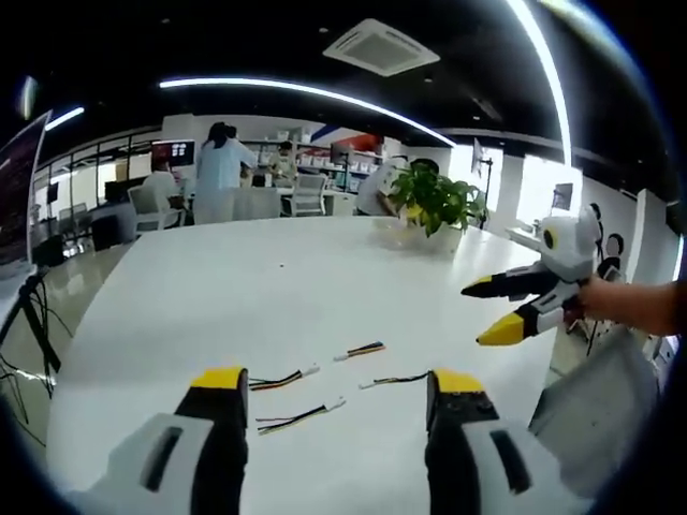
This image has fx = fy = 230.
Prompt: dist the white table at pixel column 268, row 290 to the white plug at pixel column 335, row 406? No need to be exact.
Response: About 285 millimeters.

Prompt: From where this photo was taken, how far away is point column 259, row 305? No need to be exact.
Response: 386 millimeters, roughly.

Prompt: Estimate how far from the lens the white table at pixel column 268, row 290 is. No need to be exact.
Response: The depth is 440 millimeters.

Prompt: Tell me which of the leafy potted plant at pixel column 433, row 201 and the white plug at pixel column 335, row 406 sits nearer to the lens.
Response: The white plug is closest.

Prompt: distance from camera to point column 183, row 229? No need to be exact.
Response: The depth is 823 millimeters.

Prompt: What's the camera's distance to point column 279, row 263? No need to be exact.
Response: About 574 millimeters.

